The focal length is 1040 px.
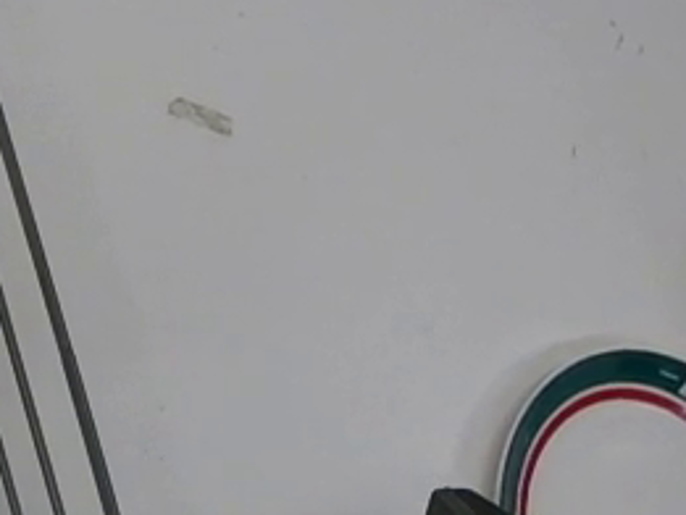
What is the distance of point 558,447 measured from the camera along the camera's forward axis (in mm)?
494

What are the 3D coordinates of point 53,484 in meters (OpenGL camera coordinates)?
(-0.112, -0.088, -0.384)

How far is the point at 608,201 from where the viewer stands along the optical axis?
0.566 m

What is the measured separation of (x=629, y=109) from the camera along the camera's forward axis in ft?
1.956

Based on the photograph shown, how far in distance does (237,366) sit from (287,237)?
2.63 inches

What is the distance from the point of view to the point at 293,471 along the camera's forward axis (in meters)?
0.434

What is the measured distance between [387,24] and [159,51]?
0.410 ft

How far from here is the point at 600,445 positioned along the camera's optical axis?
19.90 inches

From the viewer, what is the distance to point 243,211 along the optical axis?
46.7 cm

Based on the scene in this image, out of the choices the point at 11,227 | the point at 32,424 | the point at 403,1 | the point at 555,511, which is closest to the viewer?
the point at 32,424

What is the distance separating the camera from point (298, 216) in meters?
0.479

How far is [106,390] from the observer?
0.410 m

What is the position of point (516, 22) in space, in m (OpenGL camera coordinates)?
(0.088, 0.122, -0.581)

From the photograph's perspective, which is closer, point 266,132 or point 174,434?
point 174,434

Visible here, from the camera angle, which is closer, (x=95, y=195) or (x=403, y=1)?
(x=95, y=195)

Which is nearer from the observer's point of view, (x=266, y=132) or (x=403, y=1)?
(x=266, y=132)

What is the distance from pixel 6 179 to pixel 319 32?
0.177m

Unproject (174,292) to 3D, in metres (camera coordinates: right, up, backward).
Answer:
(-0.072, -0.015, -0.438)

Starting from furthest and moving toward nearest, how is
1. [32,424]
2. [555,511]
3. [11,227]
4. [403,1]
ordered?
[403,1] → [555,511] → [11,227] → [32,424]

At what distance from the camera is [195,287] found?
0.443 m

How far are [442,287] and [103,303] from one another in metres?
0.165

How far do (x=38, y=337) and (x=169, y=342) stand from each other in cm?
5.6

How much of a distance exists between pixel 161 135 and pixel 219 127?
0.094 feet
